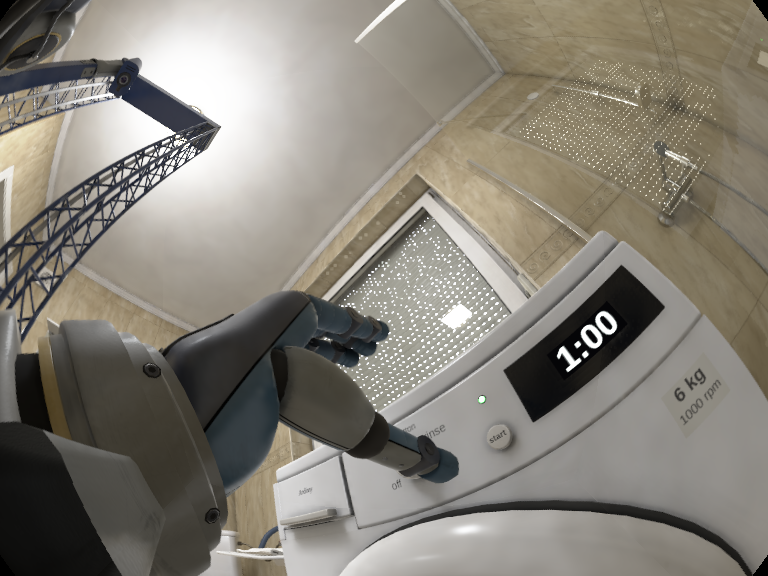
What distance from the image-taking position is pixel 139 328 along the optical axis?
187.1 centimetres

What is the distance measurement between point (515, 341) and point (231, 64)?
2.050m

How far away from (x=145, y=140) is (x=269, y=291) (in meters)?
1.663

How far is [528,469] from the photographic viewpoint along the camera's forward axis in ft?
0.562

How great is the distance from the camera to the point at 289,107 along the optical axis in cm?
150.2

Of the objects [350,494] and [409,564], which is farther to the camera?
[350,494]

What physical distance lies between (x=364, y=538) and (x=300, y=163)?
6.569 feet

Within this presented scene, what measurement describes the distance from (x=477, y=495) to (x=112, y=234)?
2809mm

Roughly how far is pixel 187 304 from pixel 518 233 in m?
2.692

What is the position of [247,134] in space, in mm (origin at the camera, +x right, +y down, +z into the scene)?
(-909, -1022, 1532)

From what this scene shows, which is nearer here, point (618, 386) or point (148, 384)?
point (148, 384)

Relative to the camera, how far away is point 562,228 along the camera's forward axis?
846mm

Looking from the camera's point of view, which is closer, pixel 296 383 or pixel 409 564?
pixel 296 383

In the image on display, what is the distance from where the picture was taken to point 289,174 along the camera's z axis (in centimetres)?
179.9

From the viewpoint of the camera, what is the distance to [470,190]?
1.285 meters

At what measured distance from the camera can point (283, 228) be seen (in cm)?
204.8

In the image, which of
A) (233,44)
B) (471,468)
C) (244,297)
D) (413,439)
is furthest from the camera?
(244,297)

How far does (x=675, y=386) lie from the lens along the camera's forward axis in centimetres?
11.5

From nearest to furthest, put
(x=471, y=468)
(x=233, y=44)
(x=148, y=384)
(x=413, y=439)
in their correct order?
(x=148, y=384)
(x=413, y=439)
(x=471, y=468)
(x=233, y=44)

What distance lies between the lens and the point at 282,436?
146.9cm

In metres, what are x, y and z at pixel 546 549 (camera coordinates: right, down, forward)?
(0.105, 0.169, 0.103)

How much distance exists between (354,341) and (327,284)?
1.989 metres

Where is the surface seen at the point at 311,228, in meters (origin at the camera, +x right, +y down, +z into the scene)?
(-0.565, -0.463, 2.114)
